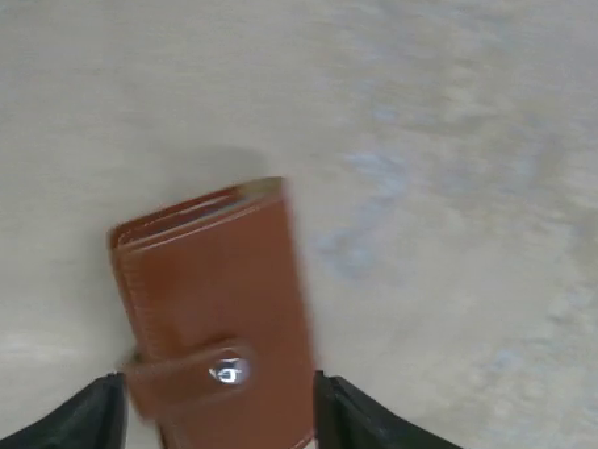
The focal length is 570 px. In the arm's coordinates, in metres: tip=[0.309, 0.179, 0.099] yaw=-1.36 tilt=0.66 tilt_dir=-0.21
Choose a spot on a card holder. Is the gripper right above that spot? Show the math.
Card holder: at (220, 370)
Going straight down, the gripper lands at: (173, 307)
Error right in the image ≈ 0.019 m
Error up in the image ≈ -0.028 m
Image right, in the arm's axes = (cos(yaw), sin(yaw)) = (cos(-1.36), sin(-1.36)) = (0.209, -0.978)
Image up, in the arm's axes = (-sin(yaw), cos(yaw)) = (0.978, 0.209)
Move = error right · image right + error up · image up = 0.019 · (0.209, -0.978) + (-0.028) · (0.978, 0.209) = (-0.023, -0.024) m
Target = tip + move = (0.309, 0.179) + (-0.023, -0.024) = (0.286, 0.155) m
Length of the move = √((-0.023)² + (-0.024)²) = 0.033 m
Lined up (within 0.02 m)? 0.033 ≥ 0.02, so no
